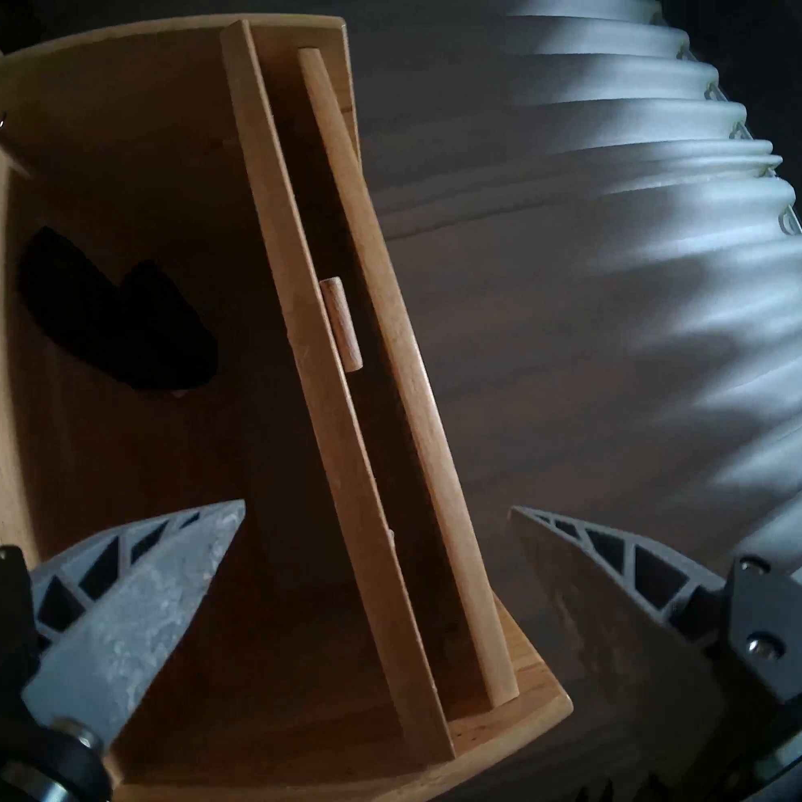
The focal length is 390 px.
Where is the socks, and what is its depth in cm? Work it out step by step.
Position in the image: (119, 319)
Edge pixels: (18, 257), (218, 366)
Size in the image = sqrt((218 - 18)^2 + (366 - 257)^2) = 228 px
True size ≈ 15.1 cm
Depth = focal length * true size / size in the image = 390 * 15.1 / 228 = 25.8 cm
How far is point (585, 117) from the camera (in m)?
1.142
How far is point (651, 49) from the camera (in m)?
1.222
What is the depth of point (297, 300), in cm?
15.6
